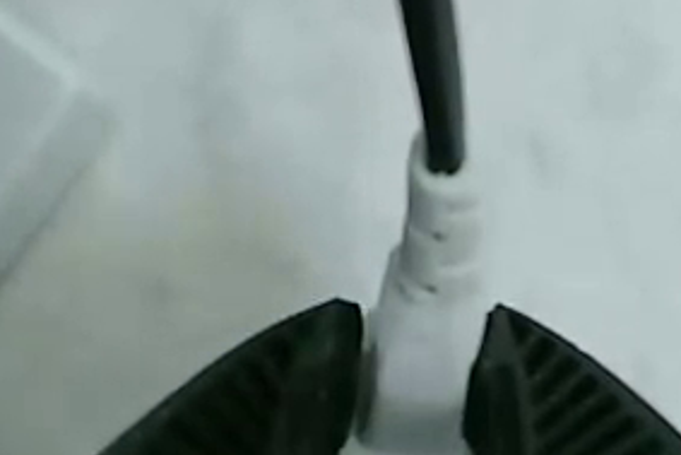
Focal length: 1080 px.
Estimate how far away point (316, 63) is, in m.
0.179
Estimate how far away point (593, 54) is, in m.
0.177
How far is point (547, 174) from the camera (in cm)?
17.5
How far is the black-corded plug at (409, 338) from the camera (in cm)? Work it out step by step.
Actual size: about 1.3 cm
Edges: (368, 330), (477, 353)
Size in the image = sqrt((477 - 368)^2 + (353 - 330)^2) = 111 px
Distance from the camera = focal length * actual size / size in the image = 1080 * 1.3 / 111 = 12.6 cm
